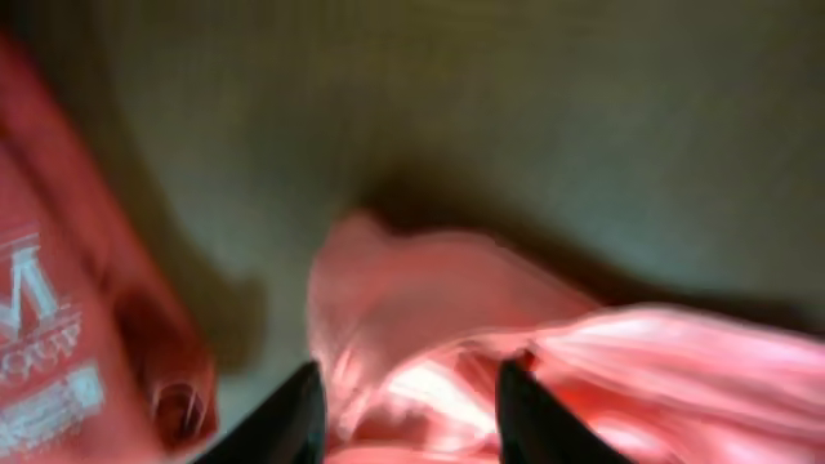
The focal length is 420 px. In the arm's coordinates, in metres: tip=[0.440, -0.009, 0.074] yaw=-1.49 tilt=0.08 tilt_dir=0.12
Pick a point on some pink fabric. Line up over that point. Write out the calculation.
Pink fabric: at (694, 387)
Going straight down, the gripper lands at: (412, 242)
Gap right in the image ≈ 0.131 m
Gap up in the image ≈ -0.068 m
Image right, in the arm's axes = (cos(yaw), sin(yaw)) = (cos(-1.49), sin(-1.49)) = (0.081, -0.997)
Image up, in the arm's axes = (-sin(yaw), cos(yaw)) = (0.997, 0.081)
Move = gap right × image right + gap up × image up = 0.131 × (0.081, -0.997) + (-0.068) × (0.997, 0.081) = (-0.057, -0.136) m
Target = tip + move = (0.440, -0.009) + (-0.057, -0.136) = (0.383, -0.145) m
Distance to move = √((-0.057)² + (-0.136)²) = 0.147 m
Lined up before the move (within 0.02 m)? 0.147 ≥ 0.02, so no
